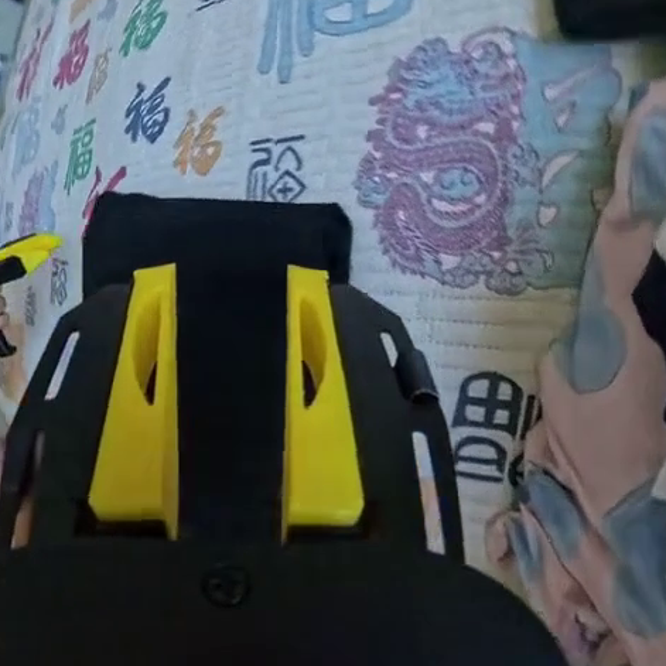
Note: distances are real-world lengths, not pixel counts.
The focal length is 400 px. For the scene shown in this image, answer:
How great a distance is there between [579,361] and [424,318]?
0.07 m

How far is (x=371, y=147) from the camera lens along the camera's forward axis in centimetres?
19.4

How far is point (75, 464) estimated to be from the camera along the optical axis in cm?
5.9

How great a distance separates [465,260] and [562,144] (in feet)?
0.23

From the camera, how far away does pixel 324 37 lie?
0.649 ft

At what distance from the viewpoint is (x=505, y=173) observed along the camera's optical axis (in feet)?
0.55

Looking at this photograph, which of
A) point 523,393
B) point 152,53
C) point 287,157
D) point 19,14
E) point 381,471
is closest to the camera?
point 381,471

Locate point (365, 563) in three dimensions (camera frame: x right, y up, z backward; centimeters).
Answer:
(0.6, -3.3, -5.4)

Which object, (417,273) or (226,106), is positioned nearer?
(417,273)

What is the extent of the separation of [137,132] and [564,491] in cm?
37.7

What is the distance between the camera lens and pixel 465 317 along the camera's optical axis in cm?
18.2

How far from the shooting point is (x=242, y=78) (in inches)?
8.98

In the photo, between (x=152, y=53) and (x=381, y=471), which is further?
(x=152, y=53)

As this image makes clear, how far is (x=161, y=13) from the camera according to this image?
0.27m

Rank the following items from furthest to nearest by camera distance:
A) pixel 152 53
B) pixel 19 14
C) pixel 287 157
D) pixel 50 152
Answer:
1. pixel 19 14
2. pixel 50 152
3. pixel 152 53
4. pixel 287 157

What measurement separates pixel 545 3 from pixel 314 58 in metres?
0.14

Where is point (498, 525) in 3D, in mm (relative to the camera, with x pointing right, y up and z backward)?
(82, -92, -177)

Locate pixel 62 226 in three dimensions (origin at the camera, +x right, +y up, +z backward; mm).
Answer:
(-299, 115, -361)

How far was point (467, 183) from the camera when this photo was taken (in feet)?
0.58

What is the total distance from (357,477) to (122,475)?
0.135 ft

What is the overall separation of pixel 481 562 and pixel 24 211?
634mm

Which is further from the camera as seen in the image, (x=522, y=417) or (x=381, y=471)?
(x=522, y=417)

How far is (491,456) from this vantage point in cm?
18.1
